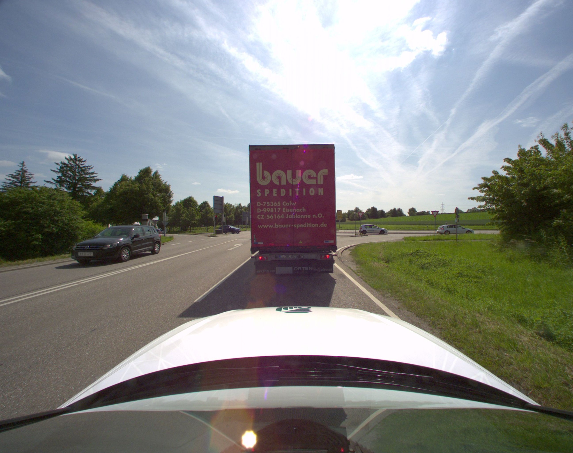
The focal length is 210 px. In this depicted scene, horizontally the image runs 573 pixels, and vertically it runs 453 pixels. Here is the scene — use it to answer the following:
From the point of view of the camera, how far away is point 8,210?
13.3m

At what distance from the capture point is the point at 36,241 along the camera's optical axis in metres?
12.8

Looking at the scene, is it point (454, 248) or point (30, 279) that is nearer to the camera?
point (30, 279)

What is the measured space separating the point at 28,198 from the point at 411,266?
21843mm

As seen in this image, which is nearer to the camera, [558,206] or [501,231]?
[558,206]

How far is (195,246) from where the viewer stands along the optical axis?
52.9 ft

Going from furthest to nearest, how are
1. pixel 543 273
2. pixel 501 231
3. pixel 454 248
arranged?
pixel 454 248 → pixel 501 231 → pixel 543 273

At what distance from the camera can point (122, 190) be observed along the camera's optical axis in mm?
27483

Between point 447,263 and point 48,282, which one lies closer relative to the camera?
point 48,282

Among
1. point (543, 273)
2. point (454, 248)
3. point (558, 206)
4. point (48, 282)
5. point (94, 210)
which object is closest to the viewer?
point (48, 282)

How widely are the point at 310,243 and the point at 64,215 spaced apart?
17.6 m

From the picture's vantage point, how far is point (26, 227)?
12.6 meters

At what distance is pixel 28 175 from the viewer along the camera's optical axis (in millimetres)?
45777

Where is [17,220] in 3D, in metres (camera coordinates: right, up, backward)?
(-16.31, 0.26, -12.80)

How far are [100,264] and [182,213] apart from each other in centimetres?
7656

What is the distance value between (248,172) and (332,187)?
255cm

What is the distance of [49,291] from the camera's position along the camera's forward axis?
203 inches

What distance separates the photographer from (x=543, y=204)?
9273 millimetres

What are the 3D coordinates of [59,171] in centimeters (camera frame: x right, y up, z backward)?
(-5016, 1140, -4652)

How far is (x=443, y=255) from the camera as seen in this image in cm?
929

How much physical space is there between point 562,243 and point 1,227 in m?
26.8

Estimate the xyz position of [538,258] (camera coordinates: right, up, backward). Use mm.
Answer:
(9122, -1212, -7884)

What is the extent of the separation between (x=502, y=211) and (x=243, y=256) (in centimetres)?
1359
